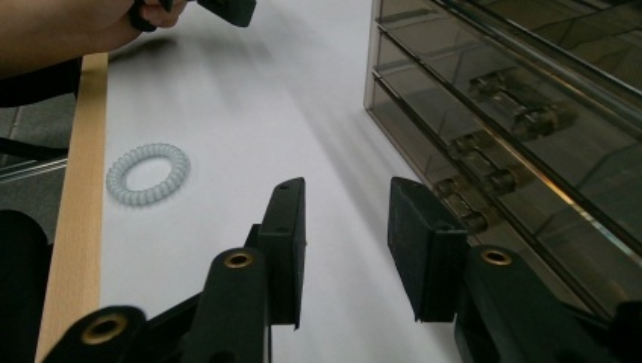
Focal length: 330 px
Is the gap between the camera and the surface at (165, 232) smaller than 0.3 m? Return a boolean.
True

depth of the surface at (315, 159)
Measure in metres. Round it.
About 0.23 m.

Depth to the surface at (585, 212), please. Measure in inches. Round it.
About 5 in.

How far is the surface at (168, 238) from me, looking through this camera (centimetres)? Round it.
About 20 cm.

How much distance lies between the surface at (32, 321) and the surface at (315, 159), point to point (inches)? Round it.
About 9 in.

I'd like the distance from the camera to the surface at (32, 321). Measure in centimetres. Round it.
About 23 cm.

